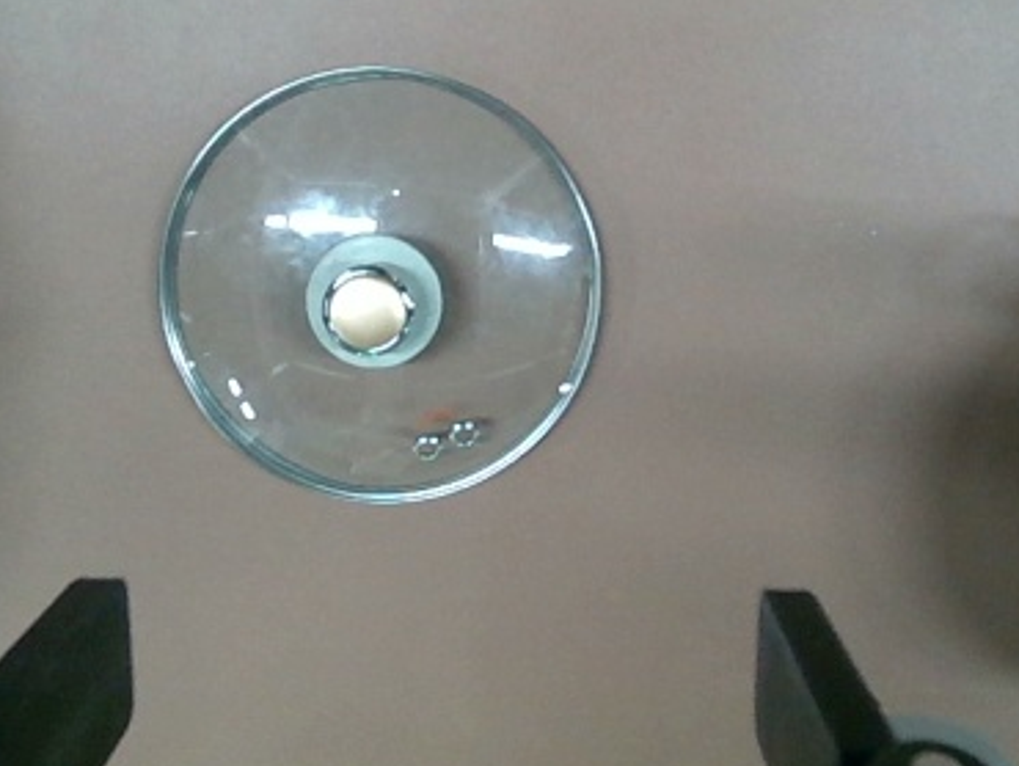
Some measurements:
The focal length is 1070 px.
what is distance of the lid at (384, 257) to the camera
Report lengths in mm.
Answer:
548
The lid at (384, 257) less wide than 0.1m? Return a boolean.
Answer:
False
